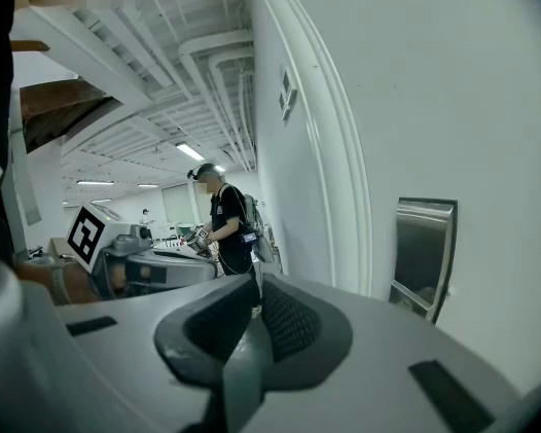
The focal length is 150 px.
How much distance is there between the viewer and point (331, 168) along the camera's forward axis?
0.274 meters

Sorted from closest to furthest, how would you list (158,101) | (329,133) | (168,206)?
(329,133) < (158,101) < (168,206)

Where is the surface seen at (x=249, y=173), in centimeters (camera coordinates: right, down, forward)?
(-50.9, -105.1, 365.9)

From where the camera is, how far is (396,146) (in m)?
0.139

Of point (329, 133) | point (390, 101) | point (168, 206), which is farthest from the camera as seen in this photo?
point (168, 206)

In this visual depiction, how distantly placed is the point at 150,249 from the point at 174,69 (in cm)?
162.2

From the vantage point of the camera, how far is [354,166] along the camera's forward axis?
22.2 cm

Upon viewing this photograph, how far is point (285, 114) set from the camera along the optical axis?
1.619 ft

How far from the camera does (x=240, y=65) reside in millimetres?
972

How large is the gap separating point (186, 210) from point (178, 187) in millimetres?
611

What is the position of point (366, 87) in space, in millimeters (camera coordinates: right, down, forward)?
(127, -161, 145)

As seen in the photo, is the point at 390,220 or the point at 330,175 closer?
the point at 390,220

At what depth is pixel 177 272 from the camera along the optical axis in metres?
0.150

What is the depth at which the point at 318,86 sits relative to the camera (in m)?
0.230

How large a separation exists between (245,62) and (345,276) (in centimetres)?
161.3

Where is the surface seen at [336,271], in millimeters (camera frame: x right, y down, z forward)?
(146, 121, 327)

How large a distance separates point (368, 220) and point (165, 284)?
0.282 meters

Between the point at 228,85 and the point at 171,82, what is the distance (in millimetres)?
603

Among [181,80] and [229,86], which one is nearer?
[181,80]

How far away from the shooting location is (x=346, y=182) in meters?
0.248

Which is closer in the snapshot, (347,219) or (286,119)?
(347,219)

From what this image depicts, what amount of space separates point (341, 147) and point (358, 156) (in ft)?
0.127

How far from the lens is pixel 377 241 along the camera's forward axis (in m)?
0.205
